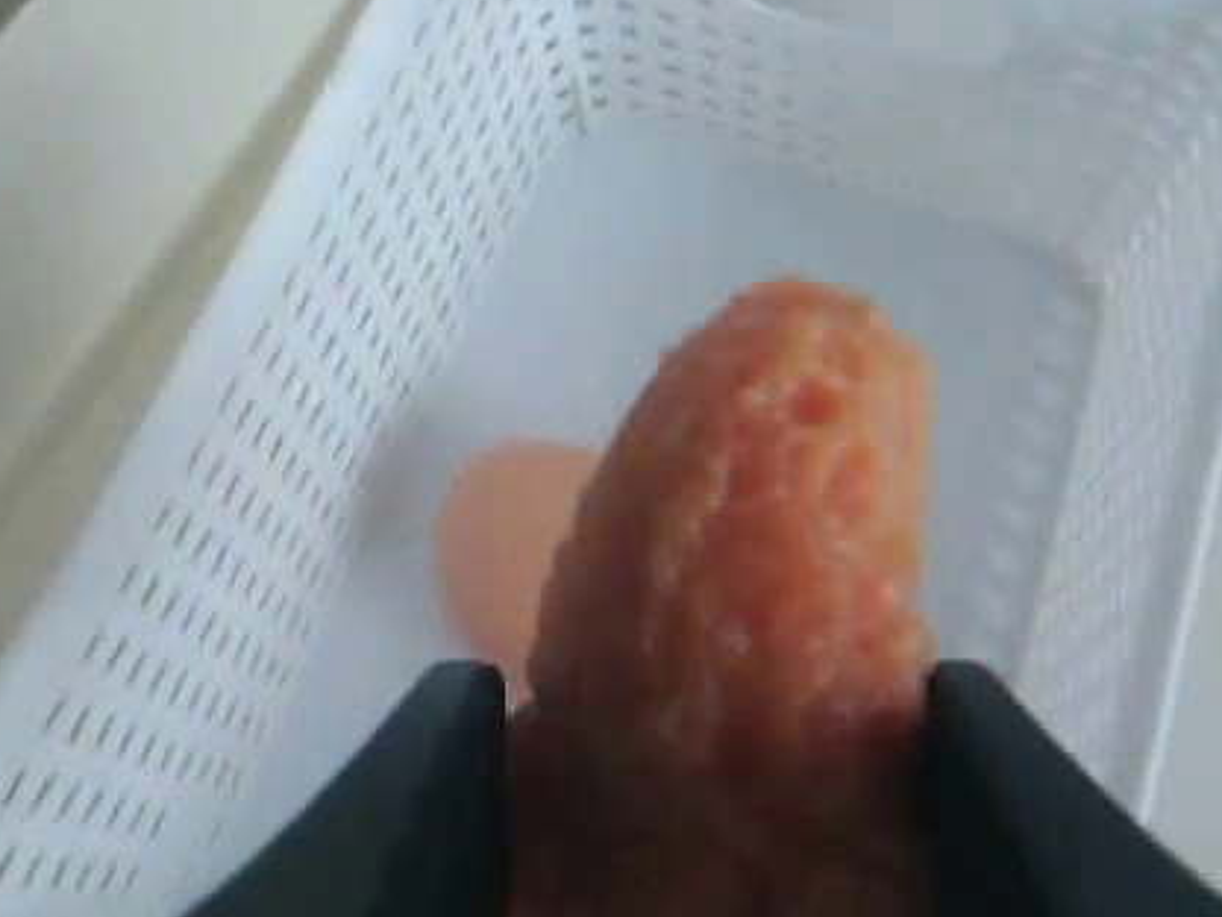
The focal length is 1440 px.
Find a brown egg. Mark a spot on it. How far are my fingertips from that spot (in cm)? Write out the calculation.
Where the fingertips would meet: at (718, 772), depth ≈ 12.0 cm
Brown egg: at (506, 512), depth ≈ 27.4 cm
Forward = object depth − fingertip depth = 27.4 − 12.0 = 15.4 cm
Right of the fingertips ≈ -3.8 cm
Down from the fingertips ≈ -0.6 cm
Straight-line distance = √(forward² + right² + down²) = √(15.4² + (-3.8)² + (-0.6)²) = 15.9 cm
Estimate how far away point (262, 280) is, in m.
0.220
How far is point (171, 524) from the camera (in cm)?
21.3
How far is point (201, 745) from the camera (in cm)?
24.2
